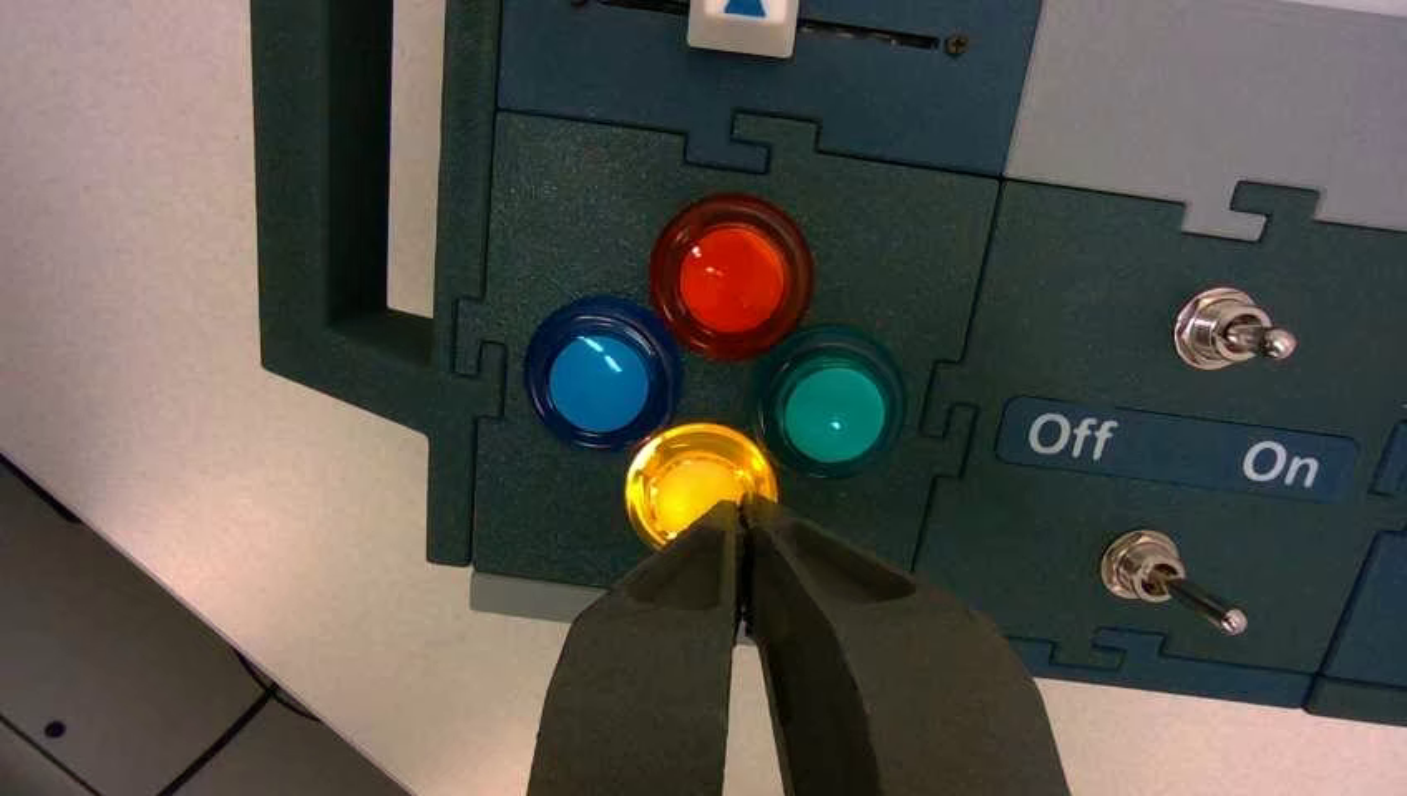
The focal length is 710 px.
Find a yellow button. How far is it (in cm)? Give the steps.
Position in the image: (694, 478)
Edges: (626, 503), (762, 449)
Size in the image = √((762 − 626)² + (503 − 449)²) = 146 px
Real size ≈ 3.1 cm
Distance = focal length × real size ÷ size in the image = 710 × 3.1 ÷ 146 = 15.1 cm
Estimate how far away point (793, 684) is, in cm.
10.6
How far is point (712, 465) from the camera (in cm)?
14.5
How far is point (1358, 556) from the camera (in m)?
0.153
